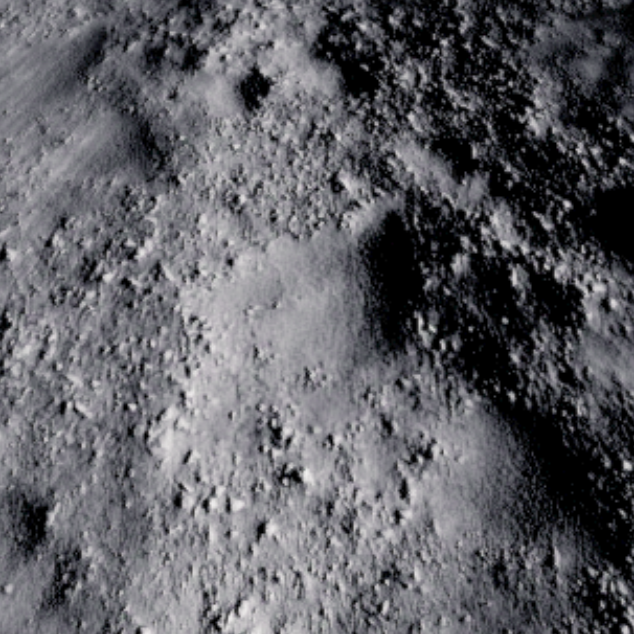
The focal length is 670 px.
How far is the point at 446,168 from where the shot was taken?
18.2 feet

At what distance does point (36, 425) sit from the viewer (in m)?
4.36

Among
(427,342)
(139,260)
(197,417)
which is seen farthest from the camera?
(139,260)

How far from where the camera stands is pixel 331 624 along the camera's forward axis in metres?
3.76

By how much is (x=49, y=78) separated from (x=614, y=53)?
18.7ft

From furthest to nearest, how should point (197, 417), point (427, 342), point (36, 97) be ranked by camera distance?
point (36, 97) > point (427, 342) > point (197, 417)

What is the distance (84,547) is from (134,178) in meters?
2.85

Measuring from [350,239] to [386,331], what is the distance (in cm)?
83

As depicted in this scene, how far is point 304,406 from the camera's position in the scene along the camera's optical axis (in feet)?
14.3

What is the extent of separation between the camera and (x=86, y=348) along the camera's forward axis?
463 centimetres

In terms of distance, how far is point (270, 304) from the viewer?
4769mm

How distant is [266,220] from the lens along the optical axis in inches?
204

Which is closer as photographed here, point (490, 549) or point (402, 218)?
point (490, 549)

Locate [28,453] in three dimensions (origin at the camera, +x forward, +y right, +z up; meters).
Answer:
(4.27, -1.77, -0.79)

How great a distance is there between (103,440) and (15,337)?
110 centimetres

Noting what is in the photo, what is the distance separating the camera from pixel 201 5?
6890mm

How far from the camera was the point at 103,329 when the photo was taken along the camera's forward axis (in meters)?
4.70

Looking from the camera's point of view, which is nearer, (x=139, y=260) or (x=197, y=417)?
(x=197, y=417)

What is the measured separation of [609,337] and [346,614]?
2.44 meters

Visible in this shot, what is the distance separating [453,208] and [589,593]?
272cm

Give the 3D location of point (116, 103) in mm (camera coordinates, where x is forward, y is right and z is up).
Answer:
(6065, -1923, 2038)

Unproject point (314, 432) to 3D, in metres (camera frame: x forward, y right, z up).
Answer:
(4.29, -0.02, -0.66)

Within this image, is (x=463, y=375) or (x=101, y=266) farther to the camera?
(x=101, y=266)
